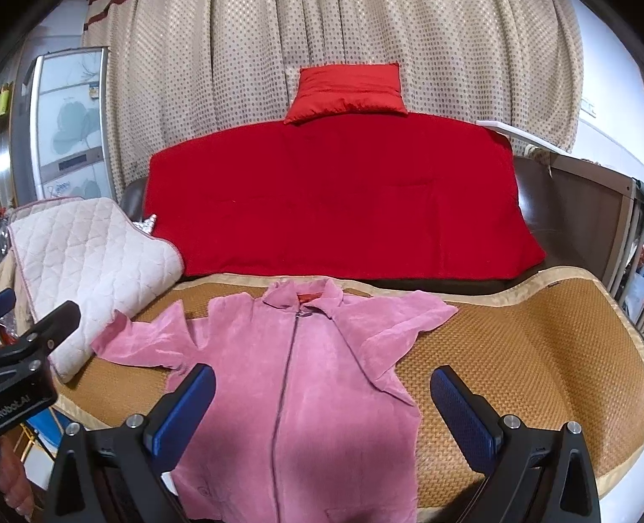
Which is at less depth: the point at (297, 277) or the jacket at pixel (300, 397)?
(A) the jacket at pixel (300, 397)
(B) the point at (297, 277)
A
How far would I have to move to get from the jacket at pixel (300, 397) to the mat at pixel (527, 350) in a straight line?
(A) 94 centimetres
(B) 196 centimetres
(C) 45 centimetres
C
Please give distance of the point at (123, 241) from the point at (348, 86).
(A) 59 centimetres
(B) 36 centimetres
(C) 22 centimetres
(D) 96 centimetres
D
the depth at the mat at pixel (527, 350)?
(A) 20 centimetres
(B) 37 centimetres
B
